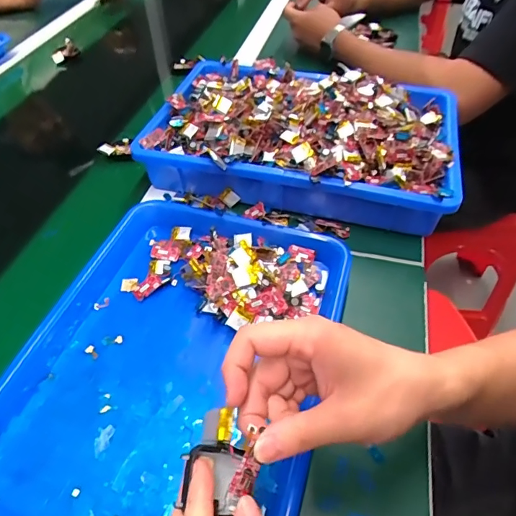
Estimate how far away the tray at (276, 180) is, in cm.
55.3
